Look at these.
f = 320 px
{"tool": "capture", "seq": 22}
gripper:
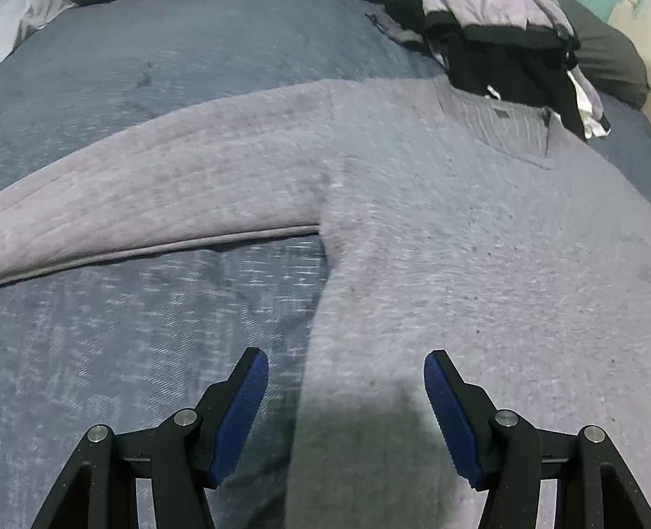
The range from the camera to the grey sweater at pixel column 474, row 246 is 229 millimeters.
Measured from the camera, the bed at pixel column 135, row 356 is 170 millimeters away.
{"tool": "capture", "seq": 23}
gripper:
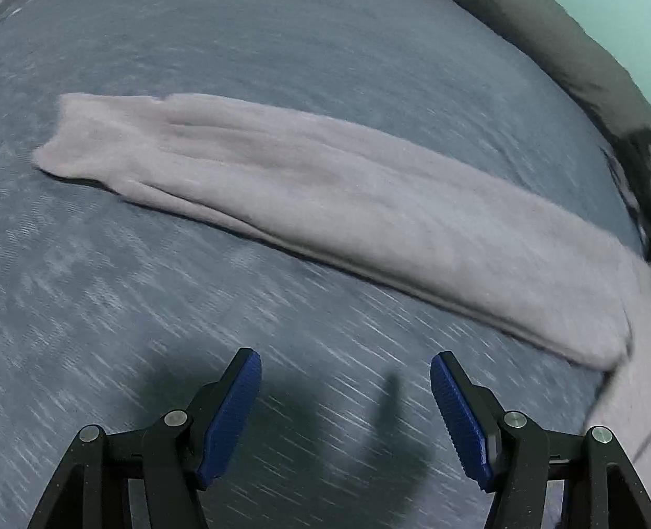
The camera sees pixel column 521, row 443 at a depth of 60 millimeters.
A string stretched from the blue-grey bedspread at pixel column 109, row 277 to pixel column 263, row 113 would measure 135 millimeters.
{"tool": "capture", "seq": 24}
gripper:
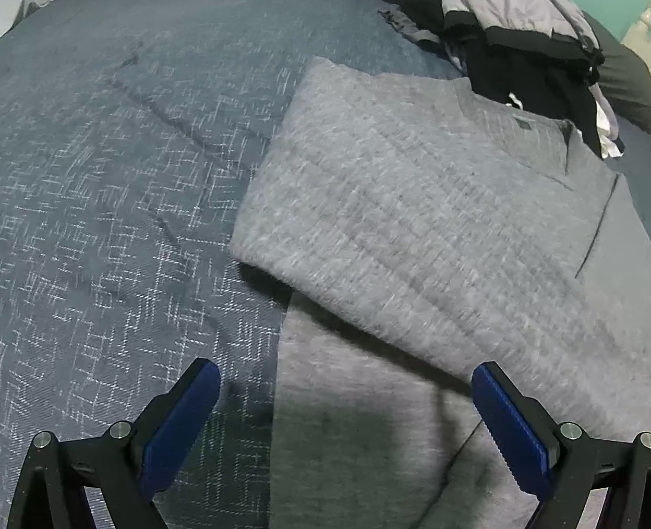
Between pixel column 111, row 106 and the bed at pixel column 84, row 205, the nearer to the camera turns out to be the bed at pixel column 84, row 205.
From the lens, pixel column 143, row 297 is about 148 millimeters away.
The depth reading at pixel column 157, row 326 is 144 millimeters.
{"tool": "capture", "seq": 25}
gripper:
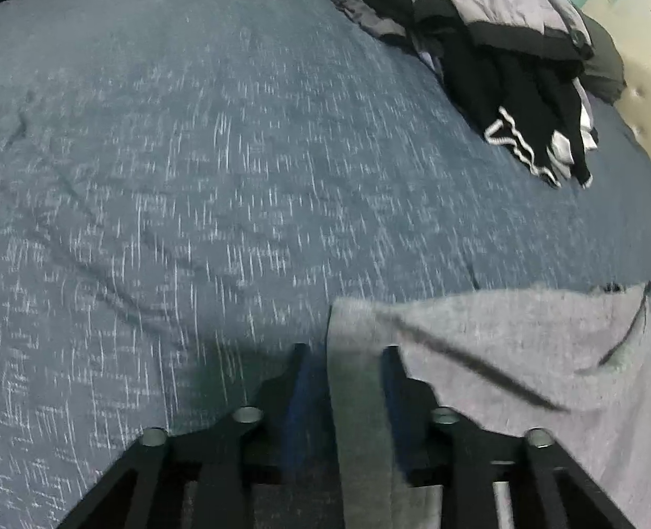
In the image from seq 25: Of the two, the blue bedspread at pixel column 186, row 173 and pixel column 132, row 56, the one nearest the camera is the blue bedspread at pixel column 186, row 173.
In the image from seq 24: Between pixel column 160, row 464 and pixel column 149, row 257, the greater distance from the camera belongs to pixel column 149, row 257.
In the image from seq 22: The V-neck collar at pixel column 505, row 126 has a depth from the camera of 338 millimeters.
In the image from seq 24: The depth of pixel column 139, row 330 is 141 millimeters.
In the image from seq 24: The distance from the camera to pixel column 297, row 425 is 130 millimeters.
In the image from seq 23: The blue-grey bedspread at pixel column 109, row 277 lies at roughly 141 millimeters from the camera.
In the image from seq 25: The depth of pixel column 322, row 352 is 151 millimeters.
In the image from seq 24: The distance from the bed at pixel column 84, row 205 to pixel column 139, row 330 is 95 millimeters.
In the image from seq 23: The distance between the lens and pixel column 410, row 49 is 342 millimeters.
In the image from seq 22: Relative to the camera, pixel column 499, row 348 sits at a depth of 198 millimeters.
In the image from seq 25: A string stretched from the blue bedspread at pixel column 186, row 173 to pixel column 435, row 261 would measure 161 millimeters.
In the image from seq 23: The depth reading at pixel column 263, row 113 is 189 millimeters.
